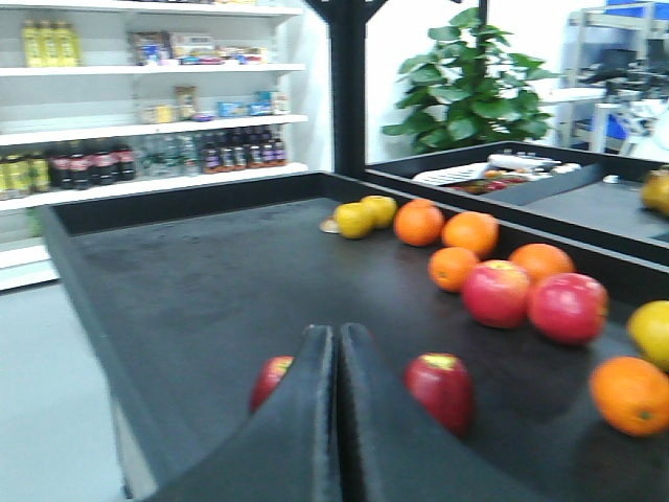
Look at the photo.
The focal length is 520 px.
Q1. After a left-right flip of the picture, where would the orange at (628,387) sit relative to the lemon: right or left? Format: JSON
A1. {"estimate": "left"}

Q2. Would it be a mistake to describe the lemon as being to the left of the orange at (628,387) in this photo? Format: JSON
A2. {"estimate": "no"}

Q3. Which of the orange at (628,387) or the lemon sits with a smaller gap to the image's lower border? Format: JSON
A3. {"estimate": "the orange"}

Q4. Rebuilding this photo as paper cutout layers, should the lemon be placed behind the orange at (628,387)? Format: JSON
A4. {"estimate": "yes"}

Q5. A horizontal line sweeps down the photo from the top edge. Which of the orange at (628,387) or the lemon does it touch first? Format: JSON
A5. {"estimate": "the lemon"}

